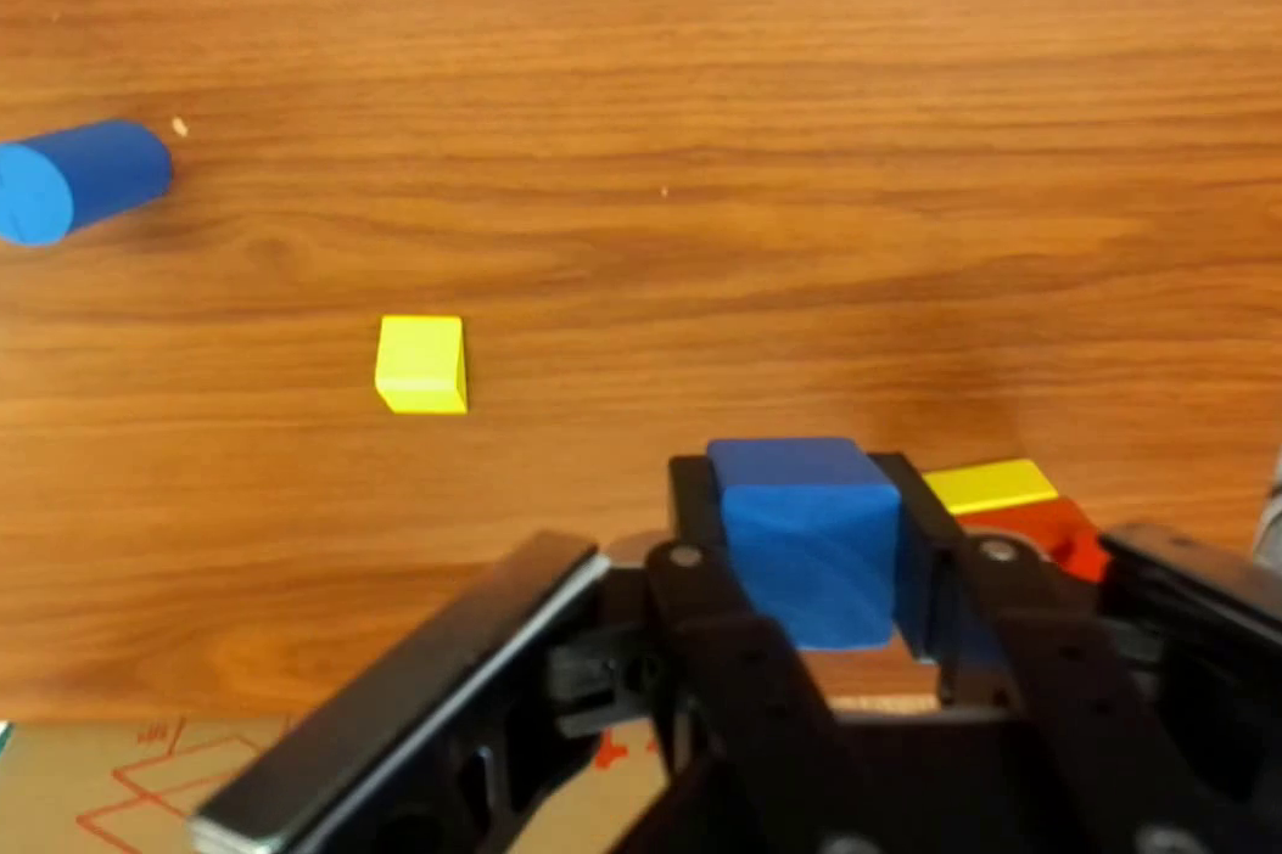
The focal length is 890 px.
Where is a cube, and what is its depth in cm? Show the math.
Pixel: (807, 562)
Edges: (803, 438), (810, 650)
Apparent size = √((810 − 803)² + (650 − 438)²) = 212 px
Actual size ≈ 4.0 cm
Distance from the camera = focal length × actual size / apparent size = 890 × 4.0 / 212 = 16.8 cm
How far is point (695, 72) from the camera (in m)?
0.296
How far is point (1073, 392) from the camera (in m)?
0.349
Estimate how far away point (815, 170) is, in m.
0.310
